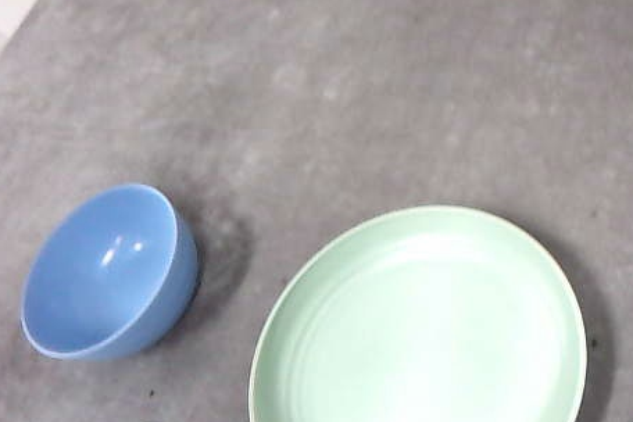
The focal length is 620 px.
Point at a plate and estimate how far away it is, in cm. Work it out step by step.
Pixel: (418, 375)
Edges: (250, 378), (585, 378)
Apparent span = 585 - 250 = 335 px
Real span: about 19.1 cm
Depth = focal length * real span / apparent span = 620 * 19.1 / 335 = 35.3 cm
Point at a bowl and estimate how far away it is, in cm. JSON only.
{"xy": [107, 272], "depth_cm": 49.4}
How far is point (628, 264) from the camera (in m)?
0.348
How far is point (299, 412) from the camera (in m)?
0.376
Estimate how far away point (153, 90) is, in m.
0.599
